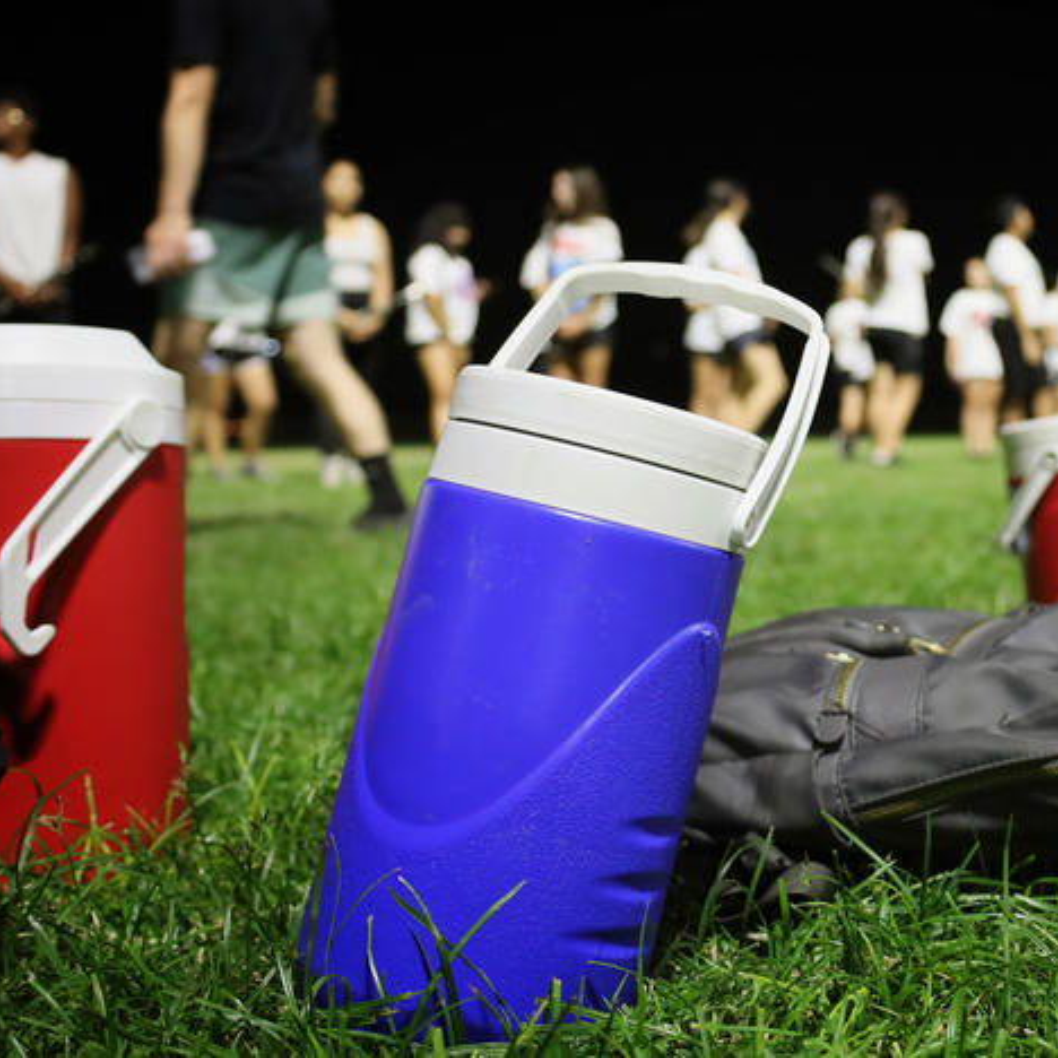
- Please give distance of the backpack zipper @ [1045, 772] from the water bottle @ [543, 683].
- 26.6 cm
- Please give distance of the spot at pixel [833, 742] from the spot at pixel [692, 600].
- 19.1 cm
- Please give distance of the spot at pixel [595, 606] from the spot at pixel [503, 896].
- 13.5 cm
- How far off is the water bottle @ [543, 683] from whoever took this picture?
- 88.2 cm
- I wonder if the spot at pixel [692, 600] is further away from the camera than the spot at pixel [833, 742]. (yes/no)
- no
